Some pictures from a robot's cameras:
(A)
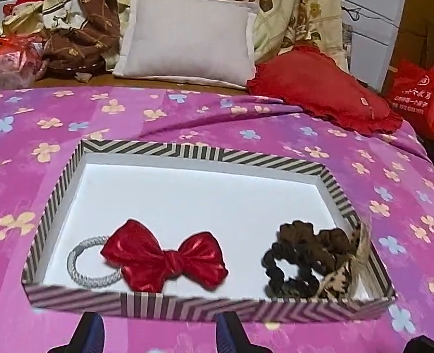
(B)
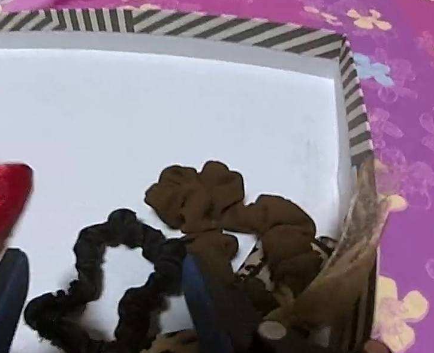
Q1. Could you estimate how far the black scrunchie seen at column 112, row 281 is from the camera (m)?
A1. 0.152

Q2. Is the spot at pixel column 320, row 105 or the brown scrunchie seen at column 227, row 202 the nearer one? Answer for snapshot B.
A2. brown scrunchie seen at column 227, row 202

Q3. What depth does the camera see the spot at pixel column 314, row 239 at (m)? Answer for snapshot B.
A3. 0.136

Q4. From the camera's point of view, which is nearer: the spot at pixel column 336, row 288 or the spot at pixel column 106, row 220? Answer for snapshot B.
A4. spot at pixel column 336, row 288

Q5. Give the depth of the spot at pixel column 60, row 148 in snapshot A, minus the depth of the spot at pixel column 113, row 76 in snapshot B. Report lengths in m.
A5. 0.156

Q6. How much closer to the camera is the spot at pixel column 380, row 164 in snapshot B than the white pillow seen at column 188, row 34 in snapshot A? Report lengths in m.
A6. 0.675

